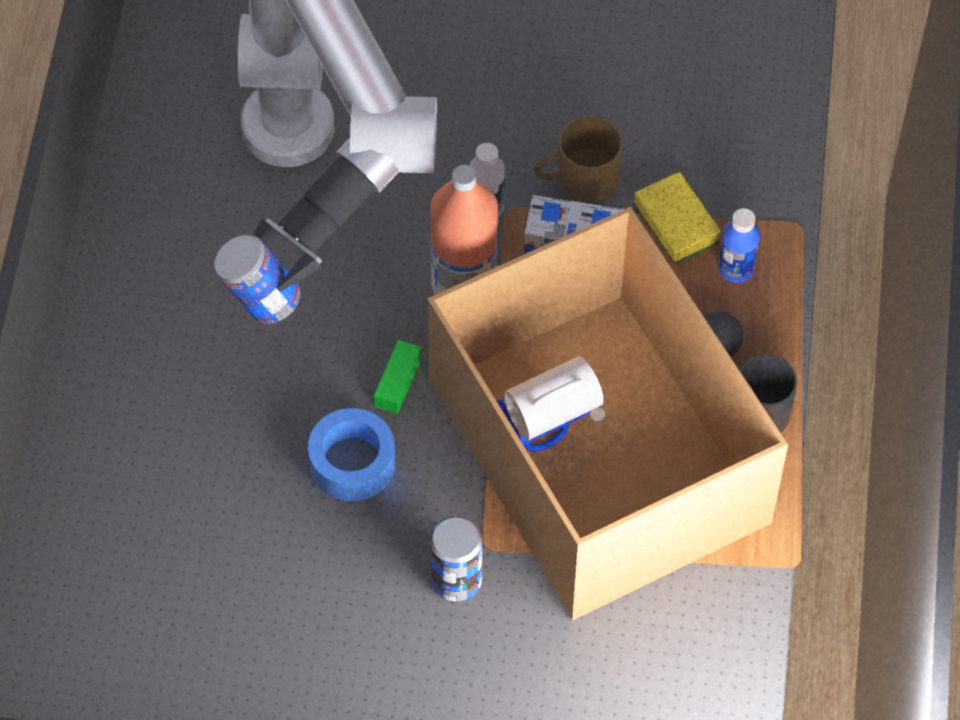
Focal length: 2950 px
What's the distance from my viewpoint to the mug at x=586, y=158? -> Estimated at 4.17 meters.
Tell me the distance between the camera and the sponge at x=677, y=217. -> Roughly 4.09 meters from the viewpoint.
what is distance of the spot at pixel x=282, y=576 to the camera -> 3.85 meters or so.
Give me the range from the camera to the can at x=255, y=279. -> Looks like 3.79 meters.
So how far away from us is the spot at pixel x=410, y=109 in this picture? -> About 3.83 meters from the camera.
